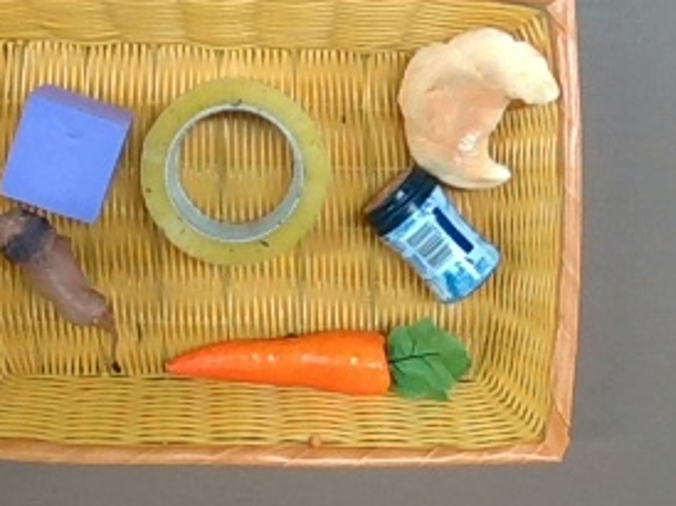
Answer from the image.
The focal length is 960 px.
Which of the two, the tape or the yellow woven tray seen at (20, 383), is wider in reality?
yellow woven tray
Quick check: is the small jar less than 19mm wide? Yes or no?
No.
Which way in the image, up or down, should the robot move the tape to put it at the yellow woven tray seen at (20, 383)?
down
Keeping the tape where it is, which way must the yellow woven tray seen at (20, 383) be moved to reach it, right or left?
right
